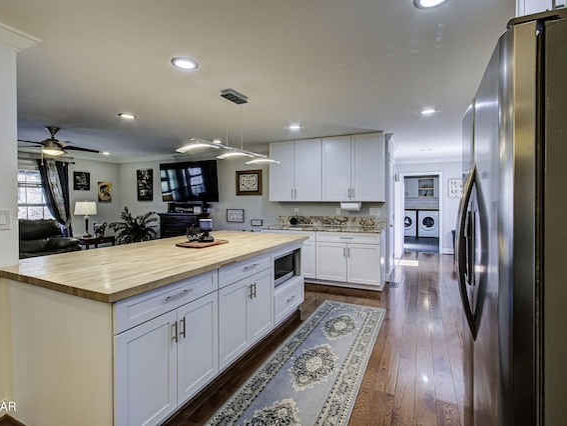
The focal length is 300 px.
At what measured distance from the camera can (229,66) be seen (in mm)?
2325

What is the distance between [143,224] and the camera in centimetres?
678

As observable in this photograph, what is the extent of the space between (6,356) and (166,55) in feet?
7.14

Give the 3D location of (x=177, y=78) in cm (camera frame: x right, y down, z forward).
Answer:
(-89, -113, 256)

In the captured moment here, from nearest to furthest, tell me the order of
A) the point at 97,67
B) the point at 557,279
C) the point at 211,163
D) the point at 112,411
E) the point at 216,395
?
the point at 557,279 → the point at 112,411 → the point at 216,395 → the point at 97,67 → the point at 211,163

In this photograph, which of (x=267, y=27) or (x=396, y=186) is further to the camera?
(x=396, y=186)

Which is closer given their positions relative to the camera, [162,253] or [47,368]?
[47,368]

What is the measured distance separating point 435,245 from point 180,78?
8.29 meters

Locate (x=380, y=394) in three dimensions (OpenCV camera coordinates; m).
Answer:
(0.66, 1.22, 2.01)

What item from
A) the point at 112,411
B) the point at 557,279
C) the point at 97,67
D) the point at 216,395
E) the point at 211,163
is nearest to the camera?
the point at 557,279

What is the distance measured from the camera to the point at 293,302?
324 cm

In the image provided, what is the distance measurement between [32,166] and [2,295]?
5.65 m

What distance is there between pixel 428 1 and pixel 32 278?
8.29 feet

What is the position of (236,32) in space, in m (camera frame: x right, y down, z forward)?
(-0.29, -1.10, 1.85)

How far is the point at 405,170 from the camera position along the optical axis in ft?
25.4

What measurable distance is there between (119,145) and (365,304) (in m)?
5.18

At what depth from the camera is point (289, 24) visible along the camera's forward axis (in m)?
1.76

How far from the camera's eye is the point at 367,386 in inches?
82.3

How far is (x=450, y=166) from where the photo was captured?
23.7 ft

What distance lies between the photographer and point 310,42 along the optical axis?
1.96 m

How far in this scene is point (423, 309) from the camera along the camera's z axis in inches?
140

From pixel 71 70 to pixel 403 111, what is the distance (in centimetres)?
323
